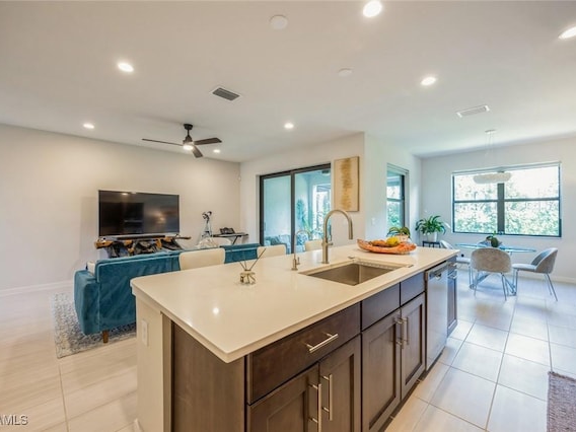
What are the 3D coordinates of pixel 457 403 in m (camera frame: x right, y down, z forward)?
(1.20, 1.32, 1.82)

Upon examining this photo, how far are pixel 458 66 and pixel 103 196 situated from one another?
18.4 feet

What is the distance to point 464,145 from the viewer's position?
533 cm

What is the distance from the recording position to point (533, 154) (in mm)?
5131

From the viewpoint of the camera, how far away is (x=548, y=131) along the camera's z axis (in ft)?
14.6

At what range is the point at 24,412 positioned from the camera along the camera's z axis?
5.45 ft

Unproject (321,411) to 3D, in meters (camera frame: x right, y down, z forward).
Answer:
(0.14, 0.79, 1.03)

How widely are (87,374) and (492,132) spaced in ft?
20.7

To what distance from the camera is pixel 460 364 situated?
2.28 meters

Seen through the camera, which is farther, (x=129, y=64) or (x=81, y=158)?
(x=81, y=158)

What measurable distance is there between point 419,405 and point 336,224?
10.6ft

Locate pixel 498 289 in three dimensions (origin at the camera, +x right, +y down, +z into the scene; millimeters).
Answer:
(3579, 1254, 4406)

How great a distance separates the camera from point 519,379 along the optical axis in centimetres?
207

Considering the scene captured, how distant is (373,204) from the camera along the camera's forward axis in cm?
461

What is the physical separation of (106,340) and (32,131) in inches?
156

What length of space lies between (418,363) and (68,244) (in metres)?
5.59

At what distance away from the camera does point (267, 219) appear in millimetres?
6535

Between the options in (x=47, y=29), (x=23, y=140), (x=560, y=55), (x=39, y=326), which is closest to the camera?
(x=47, y=29)

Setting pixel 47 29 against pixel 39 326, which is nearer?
pixel 47 29

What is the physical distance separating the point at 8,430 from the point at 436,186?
746 centimetres

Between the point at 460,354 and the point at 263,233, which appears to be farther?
the point at 263,233

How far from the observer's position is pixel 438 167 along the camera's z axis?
626 cm

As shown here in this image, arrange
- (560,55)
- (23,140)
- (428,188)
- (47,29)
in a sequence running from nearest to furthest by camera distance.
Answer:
1. (47,29)
2. (560,55)
3. (23,140)
4. (428,188)
